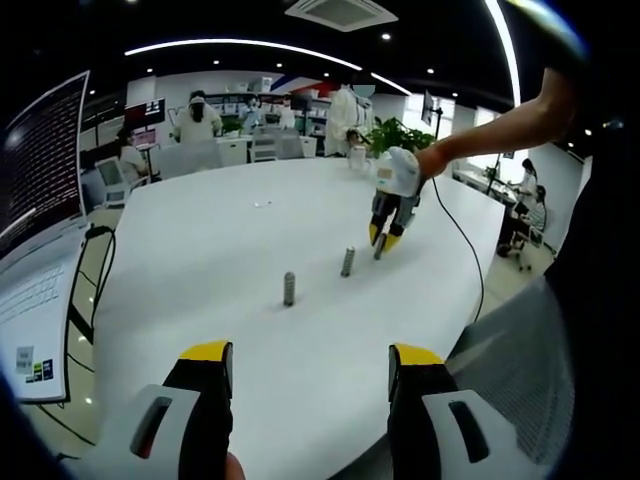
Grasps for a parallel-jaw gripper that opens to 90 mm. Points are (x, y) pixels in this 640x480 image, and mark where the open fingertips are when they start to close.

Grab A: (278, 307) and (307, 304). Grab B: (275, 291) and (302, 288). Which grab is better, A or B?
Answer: B

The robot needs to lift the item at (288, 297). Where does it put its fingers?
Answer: [[274, 289], [304, 292]]

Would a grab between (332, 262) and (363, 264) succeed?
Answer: Yes

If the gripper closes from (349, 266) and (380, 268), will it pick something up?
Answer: No

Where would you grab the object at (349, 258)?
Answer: [[337, 263], [357, 262]]

